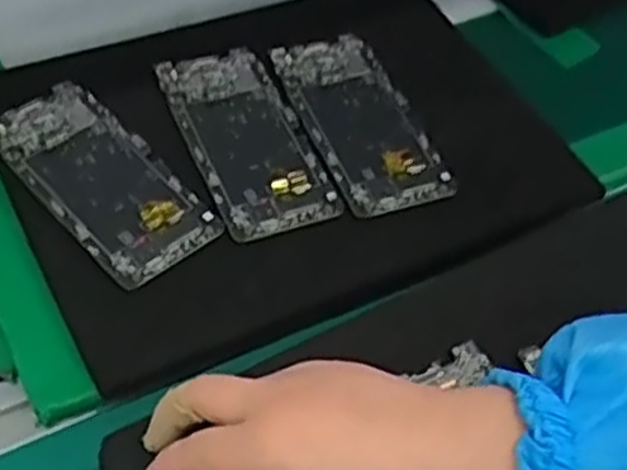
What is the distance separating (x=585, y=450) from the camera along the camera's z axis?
322 millimetres

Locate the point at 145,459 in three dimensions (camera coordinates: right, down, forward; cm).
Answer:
(-7.6, 10.2, 38.9)

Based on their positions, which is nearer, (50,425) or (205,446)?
(205,446)

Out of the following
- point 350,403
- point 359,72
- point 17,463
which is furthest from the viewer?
point 359,72

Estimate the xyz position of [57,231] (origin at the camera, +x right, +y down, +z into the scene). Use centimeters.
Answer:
(-14.8, -0.2, 49.6)

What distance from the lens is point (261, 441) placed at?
0.330 m

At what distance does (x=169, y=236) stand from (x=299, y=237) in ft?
0.250

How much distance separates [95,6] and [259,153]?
230 mm

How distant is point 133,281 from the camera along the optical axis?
47.8cm

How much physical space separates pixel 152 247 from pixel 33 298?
71 millimetres

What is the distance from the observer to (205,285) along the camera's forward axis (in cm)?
48.8

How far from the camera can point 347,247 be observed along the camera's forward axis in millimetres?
506

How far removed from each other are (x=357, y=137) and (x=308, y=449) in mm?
291

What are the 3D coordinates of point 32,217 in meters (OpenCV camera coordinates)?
(-0.165, -0.010, 0.502)

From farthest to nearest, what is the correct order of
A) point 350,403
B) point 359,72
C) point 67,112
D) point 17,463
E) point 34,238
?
point 359,72 → point 67,112 → point 34,238 → point 17,463 → point 350,403

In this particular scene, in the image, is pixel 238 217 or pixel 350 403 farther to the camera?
pixel 238 217

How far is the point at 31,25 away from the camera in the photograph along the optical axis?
653 millimetres

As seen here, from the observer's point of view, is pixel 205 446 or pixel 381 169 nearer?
pixel 205 446

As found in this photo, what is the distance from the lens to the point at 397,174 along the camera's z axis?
21.55 inches

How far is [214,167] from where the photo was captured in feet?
1.762

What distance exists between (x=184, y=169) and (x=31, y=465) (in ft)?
0.652

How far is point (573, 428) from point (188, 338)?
22.8 cm

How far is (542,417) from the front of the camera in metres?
0.321
